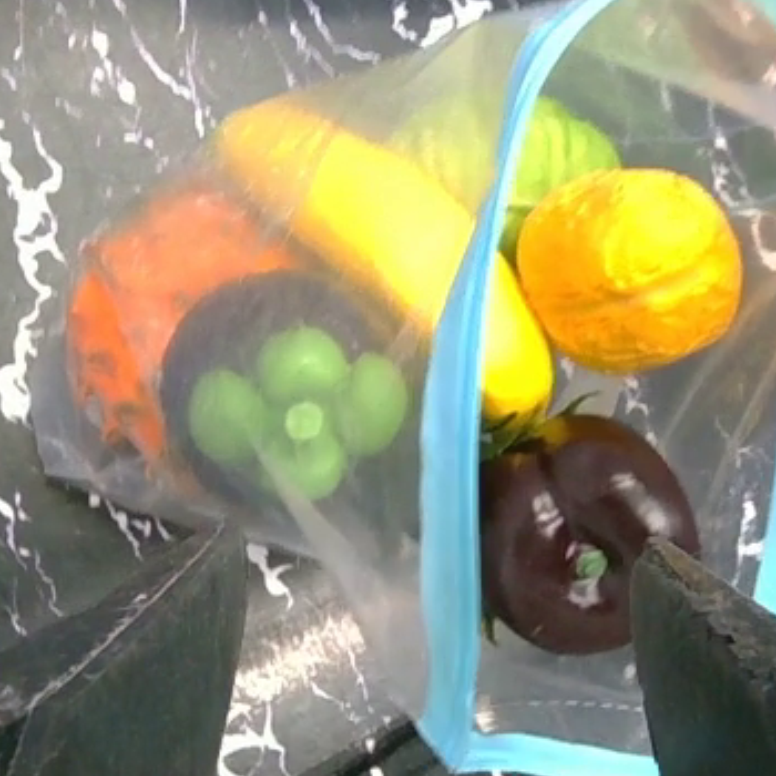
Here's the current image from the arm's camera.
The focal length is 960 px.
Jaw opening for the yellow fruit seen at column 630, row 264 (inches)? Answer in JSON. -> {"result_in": 2.2}
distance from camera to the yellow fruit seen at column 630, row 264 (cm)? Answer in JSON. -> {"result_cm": 24.5}
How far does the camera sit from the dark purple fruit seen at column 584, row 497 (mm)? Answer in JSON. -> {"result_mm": 240}
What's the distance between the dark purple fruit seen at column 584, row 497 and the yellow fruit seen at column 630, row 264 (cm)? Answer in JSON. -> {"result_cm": 6.0}
